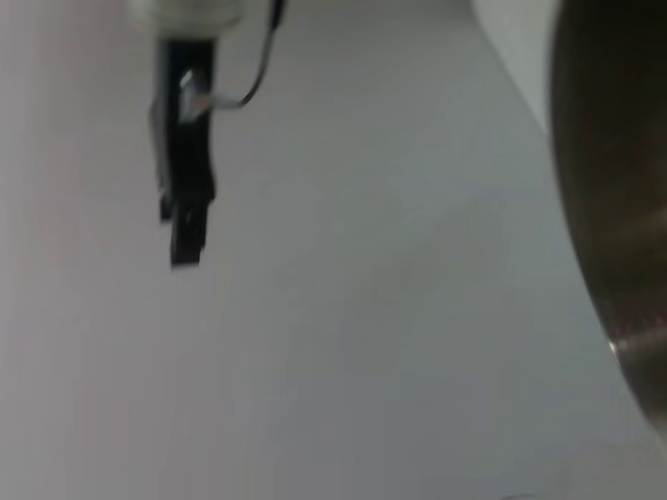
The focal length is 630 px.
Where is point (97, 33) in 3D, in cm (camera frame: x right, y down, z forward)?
(-12.0, -11.5, 33.6)

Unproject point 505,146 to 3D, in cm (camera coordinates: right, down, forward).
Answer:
(10.0, -5.9, 35.6)

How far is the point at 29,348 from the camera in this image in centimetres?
35.1

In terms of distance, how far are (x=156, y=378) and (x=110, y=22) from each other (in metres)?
0.192

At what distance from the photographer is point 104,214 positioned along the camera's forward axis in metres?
0.349

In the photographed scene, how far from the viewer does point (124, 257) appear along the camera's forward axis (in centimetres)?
35.7

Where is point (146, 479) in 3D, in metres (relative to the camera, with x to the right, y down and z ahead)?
(-0.102, 0.129, 0.363)

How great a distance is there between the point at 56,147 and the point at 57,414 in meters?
0.145

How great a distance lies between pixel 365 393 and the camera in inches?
14.06

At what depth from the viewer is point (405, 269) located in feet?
1.184

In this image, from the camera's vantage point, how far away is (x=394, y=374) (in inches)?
14.04

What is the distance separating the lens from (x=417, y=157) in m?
0.360

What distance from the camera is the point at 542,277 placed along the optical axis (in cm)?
36.4

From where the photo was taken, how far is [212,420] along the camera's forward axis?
0.359 metres

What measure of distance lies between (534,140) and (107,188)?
0.776 ft

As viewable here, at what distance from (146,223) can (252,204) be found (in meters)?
0.059

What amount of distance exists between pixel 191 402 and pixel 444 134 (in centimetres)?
20.7

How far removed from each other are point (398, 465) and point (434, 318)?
0.091m
